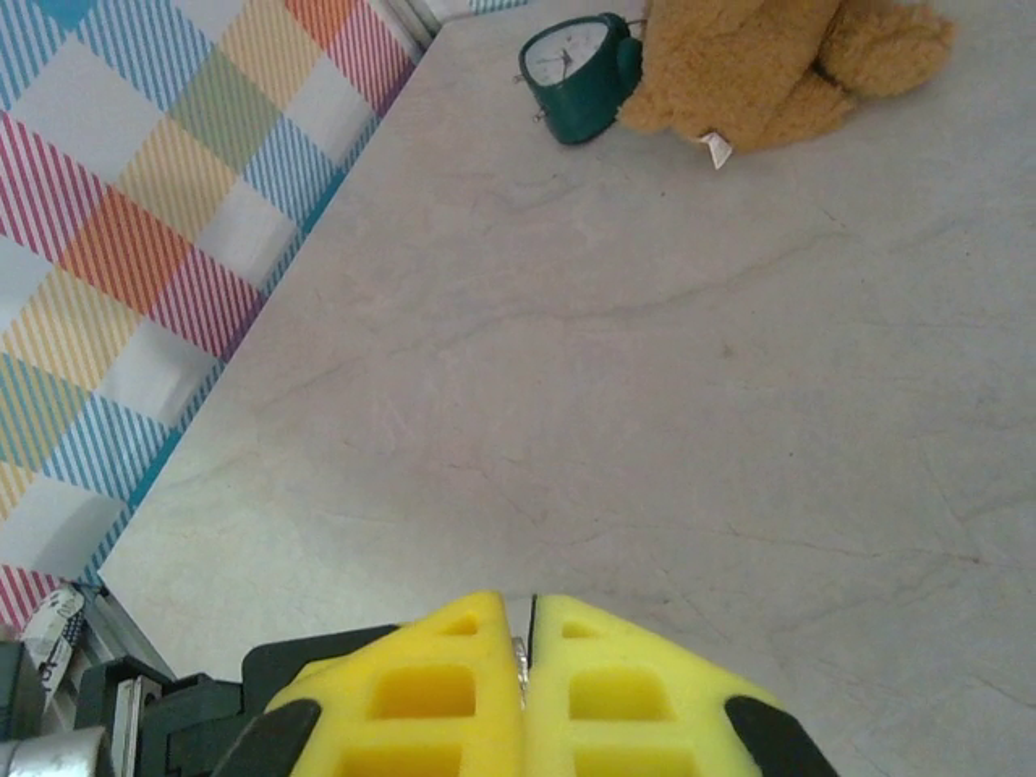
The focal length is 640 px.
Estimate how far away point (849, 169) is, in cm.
37.2
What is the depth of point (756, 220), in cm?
39.0
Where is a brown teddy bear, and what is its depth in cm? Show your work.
Pixel: (764, 73)
Endpoints: (643, 76), (933, 76)
Apparent size = 933 - 643 = 290 px
Real size ~ 15.9 cm
Distance = focal length * real size / apparent size = 640 * 15.9 / 290 = 35.1 cm
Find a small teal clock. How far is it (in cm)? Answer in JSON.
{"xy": [580, 65], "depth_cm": 46.3}
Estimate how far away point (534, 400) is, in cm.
41.6
